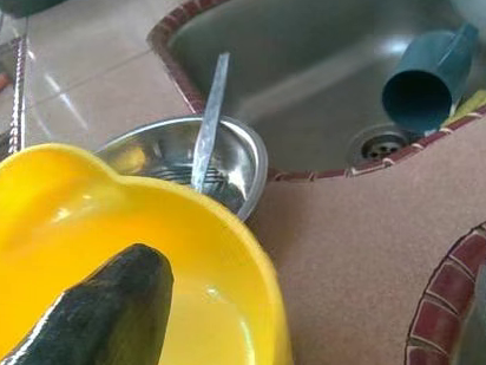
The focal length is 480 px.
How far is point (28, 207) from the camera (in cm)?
16.3
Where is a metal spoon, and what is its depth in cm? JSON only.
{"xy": [205, 139], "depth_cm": 27.3}
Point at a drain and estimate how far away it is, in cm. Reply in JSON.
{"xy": [379, 141], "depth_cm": 54.1}
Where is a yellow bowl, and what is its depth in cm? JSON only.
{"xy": [51, 214], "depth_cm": 16.6}
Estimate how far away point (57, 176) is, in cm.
16.1
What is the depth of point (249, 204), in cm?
22.9
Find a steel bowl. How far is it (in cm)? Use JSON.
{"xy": [158, 149], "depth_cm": 28.9}
